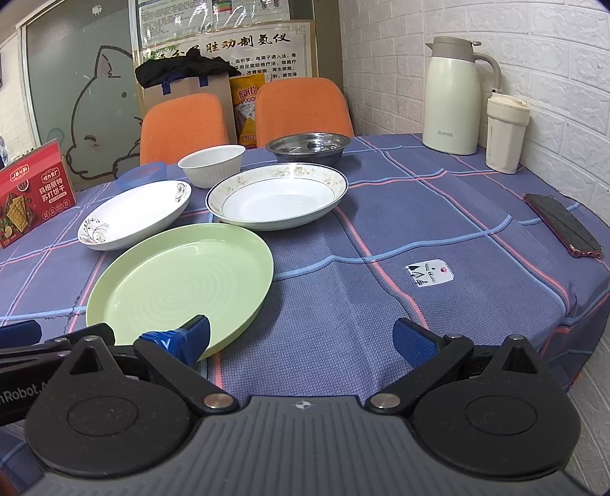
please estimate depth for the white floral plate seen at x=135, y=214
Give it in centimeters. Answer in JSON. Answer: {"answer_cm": 37.8}
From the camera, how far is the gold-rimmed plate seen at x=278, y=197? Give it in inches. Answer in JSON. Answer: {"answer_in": 14.8}
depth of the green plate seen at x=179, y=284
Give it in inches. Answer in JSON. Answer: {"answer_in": 9.7}
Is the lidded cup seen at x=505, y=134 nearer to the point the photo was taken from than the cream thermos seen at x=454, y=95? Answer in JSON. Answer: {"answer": true}
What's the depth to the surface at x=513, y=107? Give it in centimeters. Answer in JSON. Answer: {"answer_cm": 35.1}
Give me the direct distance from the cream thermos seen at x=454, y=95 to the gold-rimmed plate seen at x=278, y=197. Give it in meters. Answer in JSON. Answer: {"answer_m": 0.422}
